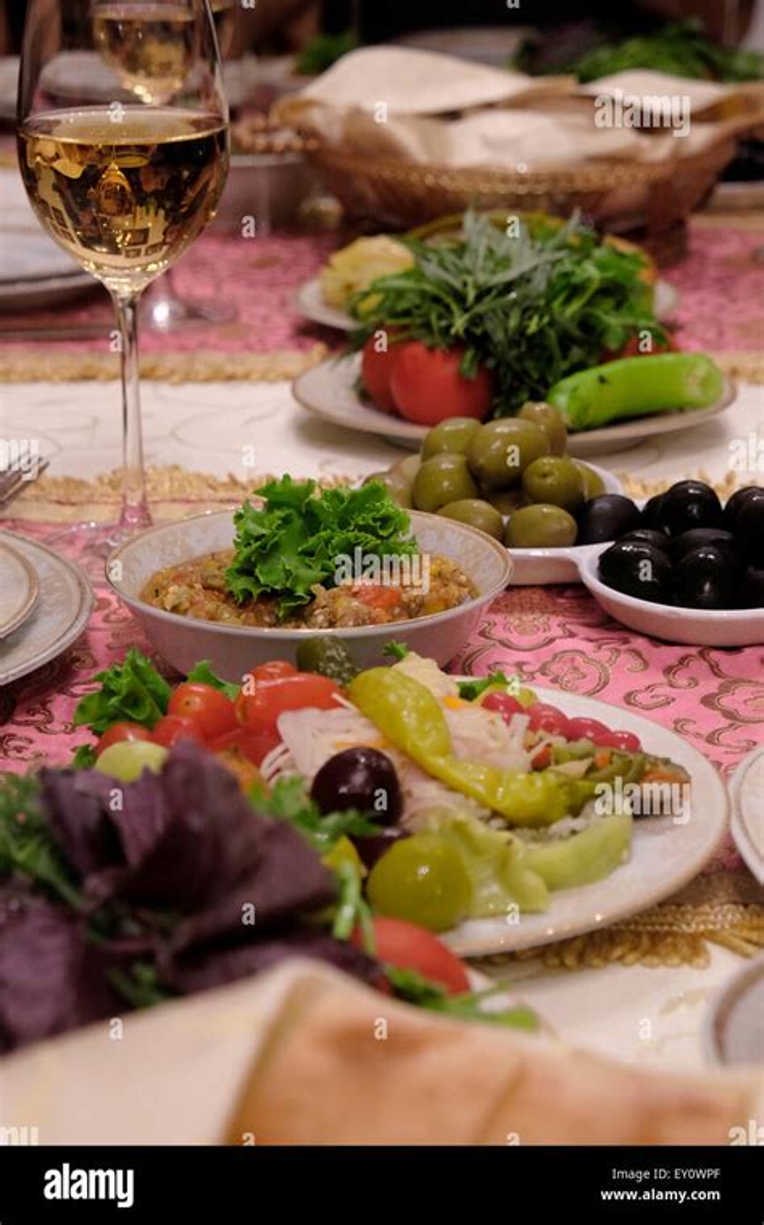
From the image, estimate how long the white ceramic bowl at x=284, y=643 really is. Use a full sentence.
The physical length of the white ceramic bowl at x=284, y=643 comes to roughly 16.3 cm.
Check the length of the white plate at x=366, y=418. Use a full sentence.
The overall length of the white plate at x=366, y=418 works out to 23.9 cm.
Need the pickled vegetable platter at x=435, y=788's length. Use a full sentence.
Measured along its longest side, the pickled vegetable platter at x=435, y=788 is about 23.8 cm.
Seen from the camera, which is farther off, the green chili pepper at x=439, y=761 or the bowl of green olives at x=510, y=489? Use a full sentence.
Between the green chili pepper at x=439, y=761 and the bowl of green olives at x=510, y=489, the one lying at greater depth is the bowl of green olives.
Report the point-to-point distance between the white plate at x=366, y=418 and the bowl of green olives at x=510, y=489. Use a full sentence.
The white plate at x=366, y=418 and the bowl of green olives at x=510, y=489 are 18.1 cm apart.
